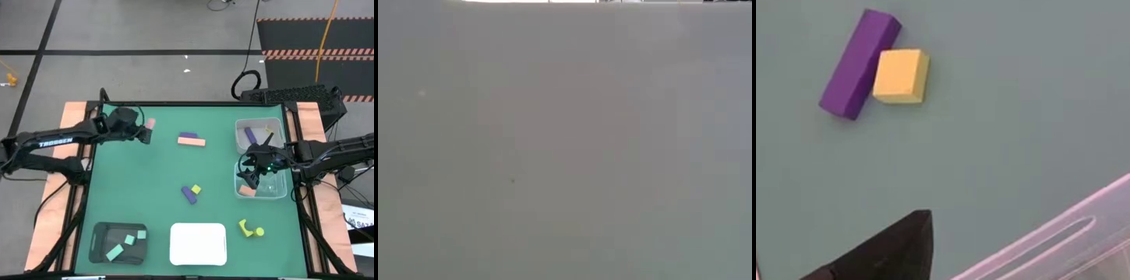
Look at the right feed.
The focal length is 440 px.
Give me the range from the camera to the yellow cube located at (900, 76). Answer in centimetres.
28
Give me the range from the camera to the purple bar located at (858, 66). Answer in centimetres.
30
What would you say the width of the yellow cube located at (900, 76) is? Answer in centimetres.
3
